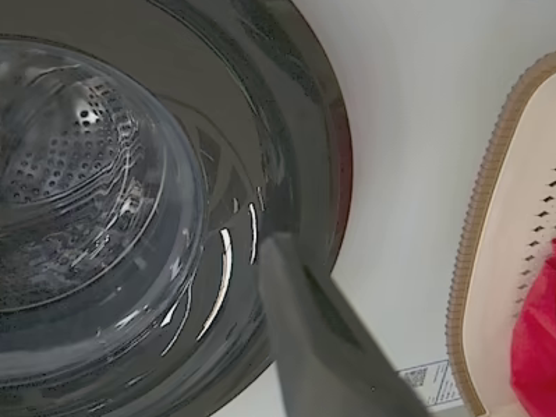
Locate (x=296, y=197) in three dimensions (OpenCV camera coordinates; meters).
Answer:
(0.011, -0.008, 0.499)

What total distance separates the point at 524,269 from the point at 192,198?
0.809 ft

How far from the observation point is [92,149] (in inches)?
19.38

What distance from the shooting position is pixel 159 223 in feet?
1.742

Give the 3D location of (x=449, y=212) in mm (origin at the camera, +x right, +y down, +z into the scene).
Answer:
(136, 1, 613)

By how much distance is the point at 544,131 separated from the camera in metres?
0.492

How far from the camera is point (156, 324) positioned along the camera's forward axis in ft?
1.834

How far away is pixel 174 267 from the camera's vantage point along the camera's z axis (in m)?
0.541

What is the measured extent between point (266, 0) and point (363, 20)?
95 mm

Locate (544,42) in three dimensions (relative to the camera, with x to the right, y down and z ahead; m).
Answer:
(0.189, -0.122, 0.540)

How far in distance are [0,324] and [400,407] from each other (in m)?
0.535

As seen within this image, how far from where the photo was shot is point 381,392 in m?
0.081

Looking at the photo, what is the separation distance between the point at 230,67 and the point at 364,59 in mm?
113

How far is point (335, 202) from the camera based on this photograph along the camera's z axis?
51.6 cm

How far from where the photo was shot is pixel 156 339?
1.844 feet

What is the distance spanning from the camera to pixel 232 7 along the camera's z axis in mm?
388
